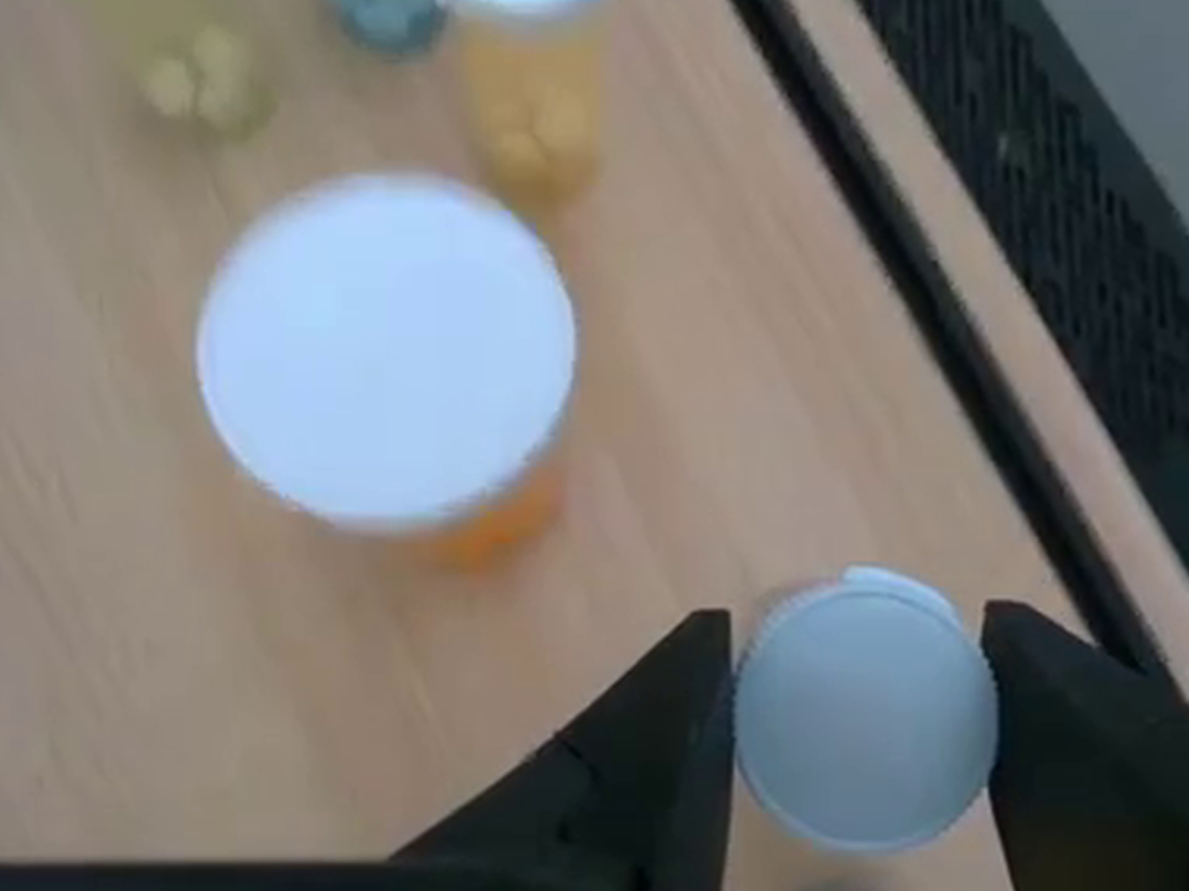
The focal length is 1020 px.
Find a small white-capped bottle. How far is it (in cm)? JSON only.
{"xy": [867, 707], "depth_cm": 9.9}
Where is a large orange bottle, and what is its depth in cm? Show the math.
Location: (387, 365)
Endpoints: (199, 336), (572, 387)
Apparent size = √((572 - 199)² + (387 - 336)²) = 376 px
Physical size ≈ 4.4 cm
Distance from the camera = focal length · physical size / apparent size = 1020 · 4.4 / 376 = 11.9 cm
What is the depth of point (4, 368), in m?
0.180
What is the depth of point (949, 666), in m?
0.099
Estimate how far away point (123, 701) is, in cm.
17.1
